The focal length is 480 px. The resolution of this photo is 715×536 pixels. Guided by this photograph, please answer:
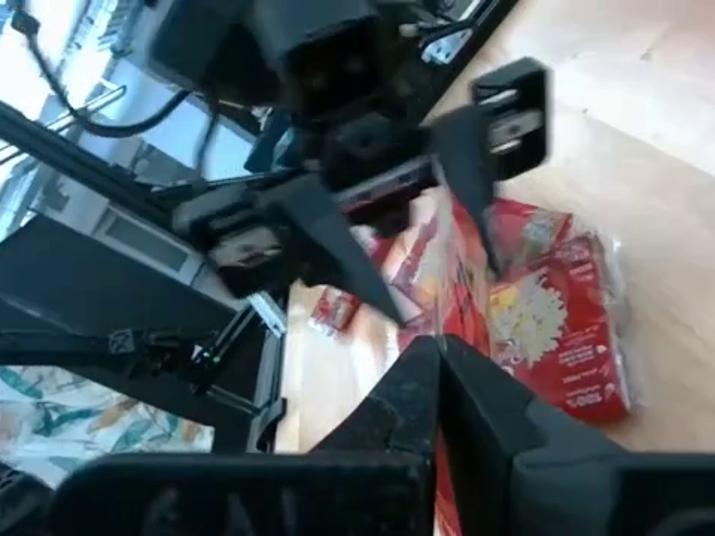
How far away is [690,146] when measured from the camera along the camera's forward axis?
246 mm

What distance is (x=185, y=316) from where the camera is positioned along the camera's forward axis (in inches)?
124.19

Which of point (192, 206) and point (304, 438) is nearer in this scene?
point (192, 206)

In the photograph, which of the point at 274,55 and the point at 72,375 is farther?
the point at 72,375

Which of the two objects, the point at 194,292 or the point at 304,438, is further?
the point at 194,292

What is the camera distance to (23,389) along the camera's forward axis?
7.442 ft

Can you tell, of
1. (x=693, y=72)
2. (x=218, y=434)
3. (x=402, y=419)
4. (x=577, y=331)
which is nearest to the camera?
(x=402, y=419)

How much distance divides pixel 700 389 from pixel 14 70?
489.1 centimetres

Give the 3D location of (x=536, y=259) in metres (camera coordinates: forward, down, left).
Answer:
(0.274, -0.005, -0.105)

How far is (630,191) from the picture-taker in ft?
0.87

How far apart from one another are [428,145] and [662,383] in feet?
0.48

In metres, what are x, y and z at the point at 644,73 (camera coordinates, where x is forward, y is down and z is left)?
(0.309, -0.130, -0.191)

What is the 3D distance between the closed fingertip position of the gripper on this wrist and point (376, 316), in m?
0.35

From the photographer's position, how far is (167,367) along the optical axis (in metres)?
0.84

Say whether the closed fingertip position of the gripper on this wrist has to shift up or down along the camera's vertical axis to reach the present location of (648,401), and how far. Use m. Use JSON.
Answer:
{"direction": "down", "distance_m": 0.038}

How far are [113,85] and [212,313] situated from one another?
9.179 feet

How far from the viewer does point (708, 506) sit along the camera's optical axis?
0.03 m

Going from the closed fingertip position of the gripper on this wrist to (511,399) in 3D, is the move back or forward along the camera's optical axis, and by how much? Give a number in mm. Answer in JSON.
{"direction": "back", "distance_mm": 38}

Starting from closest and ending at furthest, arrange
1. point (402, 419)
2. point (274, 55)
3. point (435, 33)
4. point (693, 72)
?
1. point (402, 419)
2. point (274, 55)
3. point (693, 72)
4. point (435, 33)

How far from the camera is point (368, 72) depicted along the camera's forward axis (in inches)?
8.38

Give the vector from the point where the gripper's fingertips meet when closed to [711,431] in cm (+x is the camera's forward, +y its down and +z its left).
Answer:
(6.2, 4.2, -11.5)

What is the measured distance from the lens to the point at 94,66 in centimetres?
436.3

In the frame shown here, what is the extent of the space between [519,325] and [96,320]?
2.87 metres

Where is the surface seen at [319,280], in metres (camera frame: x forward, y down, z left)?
(0.235, 0.006, 0.018)

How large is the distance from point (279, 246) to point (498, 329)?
0.431 ft

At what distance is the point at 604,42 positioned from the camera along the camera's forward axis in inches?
14.52

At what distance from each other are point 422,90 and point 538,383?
1.612 ft
